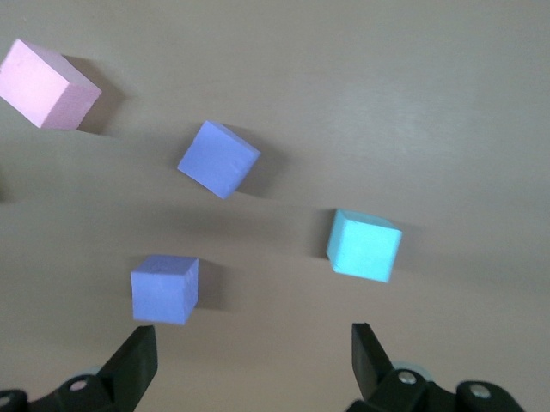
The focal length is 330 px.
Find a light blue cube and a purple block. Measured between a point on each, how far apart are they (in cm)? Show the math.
Light blue cube: at (363, 244), depth ~ 34.9 cm
Purple block: at (218, 159), depth ~ 34.0 cm
Difference in the image plane ~ 17.5 cm
Depth difference = 34.9 - 34.0 = 0.9 cm
Straight-line distance = sqrt(difference in the image plane**2 + depth difference**2) = sqrt(17.5**2 + 0.9**2) = 17.5 cm
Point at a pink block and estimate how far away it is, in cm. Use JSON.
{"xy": [40, 83], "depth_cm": 33.5}
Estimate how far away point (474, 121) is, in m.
0.376
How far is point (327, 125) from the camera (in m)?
0.386
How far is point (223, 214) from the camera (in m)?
0.414
